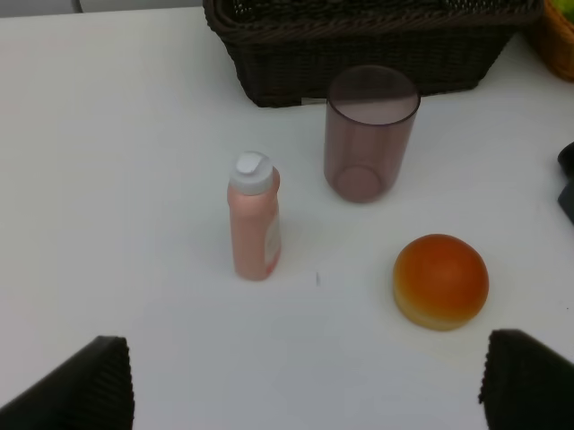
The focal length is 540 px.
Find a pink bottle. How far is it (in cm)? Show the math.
Position in the image: (254, 219)
Opposite edges: (229, 217), (278, 215)
Span in pixels = √((278 − 229)² + (217 − 215)²) = 49 px
True span ≈ 3.3 cm
Distance = focal length × true span ÷ span in pixels = 540 × 3.3 ÷ 49 = 36.4 cm
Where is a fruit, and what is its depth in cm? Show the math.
Position in the image: (441, 281)
Opposite edges: (394, 267), (486, 298)
Span in pixels = √((486 − 394)² + (298 − 267)²) = 97 px
True span ≈ 6.5 cm
Distance = focal length × true span ÷ span in pixels = 540 × 6.5 ÷ 97 = 36.2 cm
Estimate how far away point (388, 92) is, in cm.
40.9
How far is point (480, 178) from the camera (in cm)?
48.6
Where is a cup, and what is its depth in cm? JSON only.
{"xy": [370, 133], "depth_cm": 38.4}
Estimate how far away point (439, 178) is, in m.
0.485
